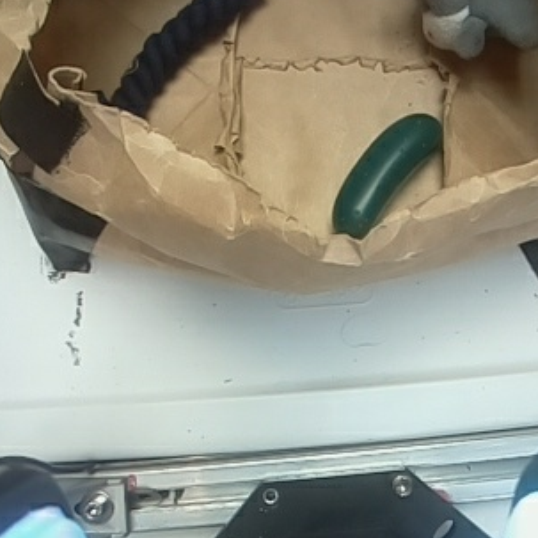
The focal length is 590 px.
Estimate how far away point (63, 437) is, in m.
0.280
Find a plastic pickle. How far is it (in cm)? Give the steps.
Position in the image: (386, 174)
Edges: (332, 230), (433, 117)
Size in pixels = √((433 − 332)² + (230 − 117)²) = 152 px
True size ≈ 7.1 cm
Distance from the camera = focal length × true size ÷ size in pixels = 590 × 7.1 ÷ 152 = 27.6 cm
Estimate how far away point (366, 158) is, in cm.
26.9
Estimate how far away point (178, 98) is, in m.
0.288
